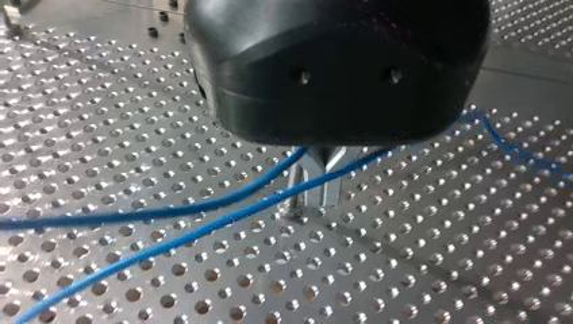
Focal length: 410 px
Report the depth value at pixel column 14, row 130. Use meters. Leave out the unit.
0.307
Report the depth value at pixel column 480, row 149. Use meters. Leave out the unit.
0.346
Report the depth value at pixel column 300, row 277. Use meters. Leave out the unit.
0.254
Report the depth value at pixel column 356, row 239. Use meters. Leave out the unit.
0.275
